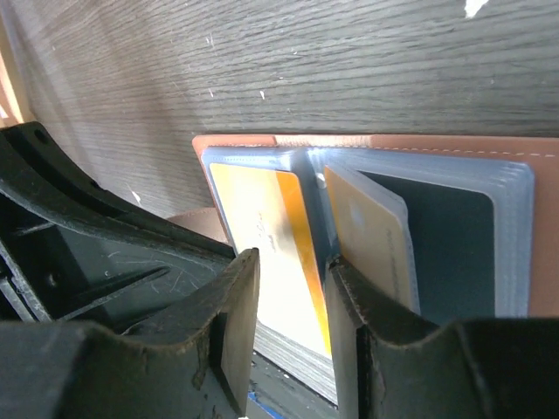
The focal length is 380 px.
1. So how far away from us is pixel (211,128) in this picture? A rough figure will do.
~18 cm
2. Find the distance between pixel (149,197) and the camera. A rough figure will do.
~29 cm
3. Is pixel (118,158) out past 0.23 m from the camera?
yes
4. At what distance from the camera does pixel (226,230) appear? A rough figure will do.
~19 cm
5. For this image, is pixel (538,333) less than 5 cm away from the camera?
yes
